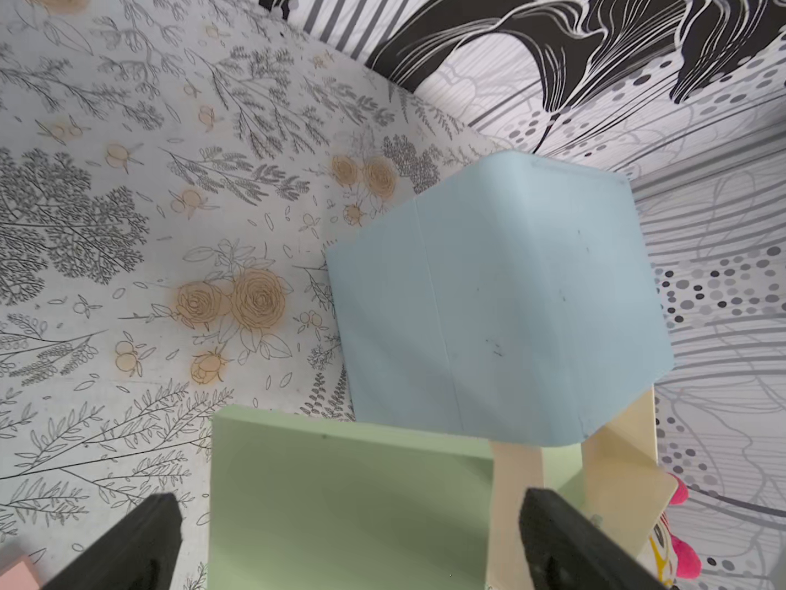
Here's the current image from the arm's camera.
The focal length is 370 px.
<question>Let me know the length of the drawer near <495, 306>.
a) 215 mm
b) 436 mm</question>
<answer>a</answer>
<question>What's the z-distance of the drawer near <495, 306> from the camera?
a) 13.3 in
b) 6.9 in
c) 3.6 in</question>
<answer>b</answer>
